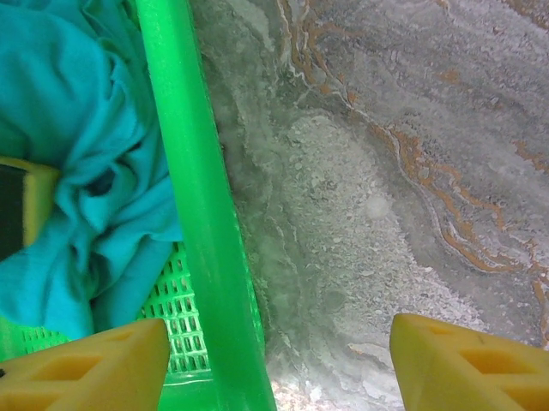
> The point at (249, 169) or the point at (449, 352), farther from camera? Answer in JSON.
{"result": "point at (249, 169)"}
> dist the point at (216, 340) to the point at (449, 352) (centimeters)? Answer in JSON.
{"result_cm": 6.2}
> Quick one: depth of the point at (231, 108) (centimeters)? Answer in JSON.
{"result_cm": 20.0}
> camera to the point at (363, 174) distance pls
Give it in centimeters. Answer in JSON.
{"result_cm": 17.7}
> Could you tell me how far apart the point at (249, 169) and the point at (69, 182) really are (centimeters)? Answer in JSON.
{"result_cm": 9.1}
